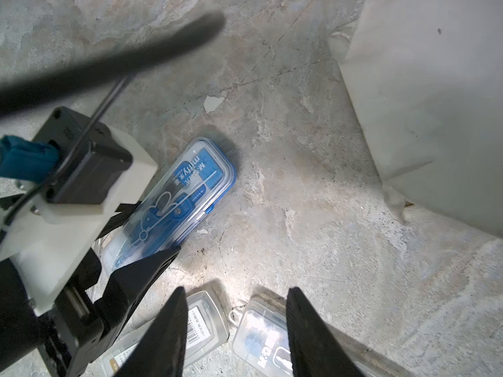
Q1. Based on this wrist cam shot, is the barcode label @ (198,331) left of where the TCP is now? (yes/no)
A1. Yes.

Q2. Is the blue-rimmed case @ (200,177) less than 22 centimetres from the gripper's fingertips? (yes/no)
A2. Yes.

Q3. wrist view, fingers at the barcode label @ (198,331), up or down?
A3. Down.

